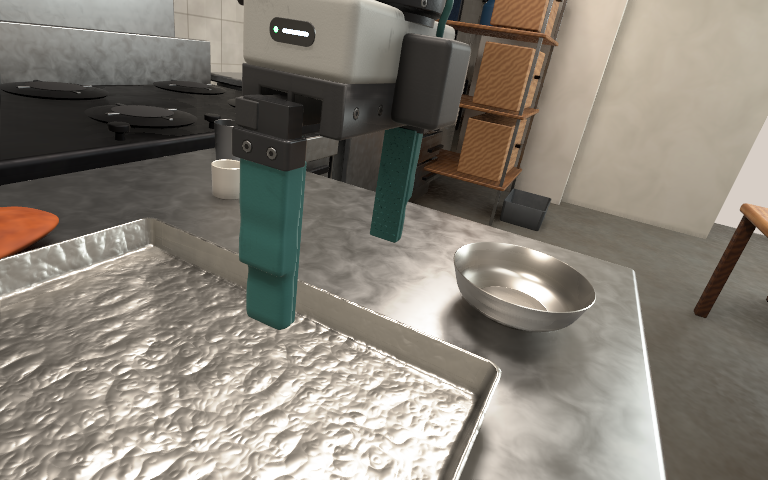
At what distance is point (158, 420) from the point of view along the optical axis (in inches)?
19.31

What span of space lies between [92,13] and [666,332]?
3.637m

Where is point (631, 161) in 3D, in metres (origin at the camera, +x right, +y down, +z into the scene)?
(2.583, -0.819, 4.536)

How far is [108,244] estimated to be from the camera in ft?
2.522

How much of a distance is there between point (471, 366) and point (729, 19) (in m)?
4.893

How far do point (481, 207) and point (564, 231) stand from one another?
2.618 ft

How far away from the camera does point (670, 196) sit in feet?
14.712

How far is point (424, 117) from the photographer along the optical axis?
18.1 cm

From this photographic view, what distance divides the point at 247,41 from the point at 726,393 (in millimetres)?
2813

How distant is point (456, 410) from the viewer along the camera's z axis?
0.572 m

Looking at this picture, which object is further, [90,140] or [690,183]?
[690,183]

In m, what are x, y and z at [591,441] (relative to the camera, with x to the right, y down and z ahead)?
(0.271, 0.263, 0.567)

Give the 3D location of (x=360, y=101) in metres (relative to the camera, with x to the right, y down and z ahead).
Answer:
(-0.009, -0.052, 0.162)

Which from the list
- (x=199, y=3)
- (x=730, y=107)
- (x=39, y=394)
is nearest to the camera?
(x=39, y=394)

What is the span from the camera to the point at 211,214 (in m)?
1.031

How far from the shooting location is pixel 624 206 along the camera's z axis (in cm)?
469.8

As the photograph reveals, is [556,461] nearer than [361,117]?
No

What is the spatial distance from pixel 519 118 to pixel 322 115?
360.4cm

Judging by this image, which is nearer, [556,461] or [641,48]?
[556,461]

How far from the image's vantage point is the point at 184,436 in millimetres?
477

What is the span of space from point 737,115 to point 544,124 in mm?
1689

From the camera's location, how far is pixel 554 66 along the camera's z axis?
14.351ft

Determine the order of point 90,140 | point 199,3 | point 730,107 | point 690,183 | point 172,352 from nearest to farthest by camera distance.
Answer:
point 172,352, point 90,140, point 199,3, point 730,107, point 690,183
